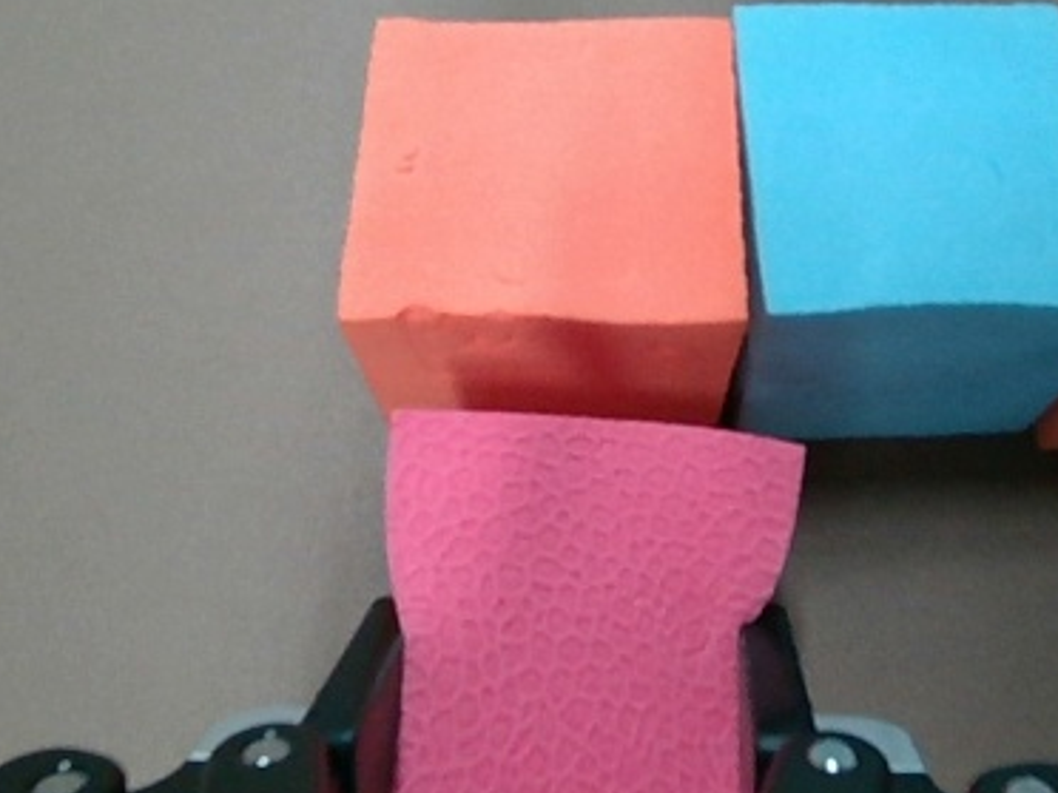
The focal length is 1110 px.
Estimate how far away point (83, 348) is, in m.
0.23
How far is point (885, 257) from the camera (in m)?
0.17
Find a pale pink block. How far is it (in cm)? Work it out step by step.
Position in the image: (584, 564)
Endpoints: (407, 648), (742, 675)
Span in pixels = √((742 − 407)² + (675 − 648)²) = 336 px
True span ≈ 4.4 cm
Distance from the camera = focal length × true span / span in pixels = 1110 × 4.4 / 336 = 14.5 cm
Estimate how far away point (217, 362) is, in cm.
22.6
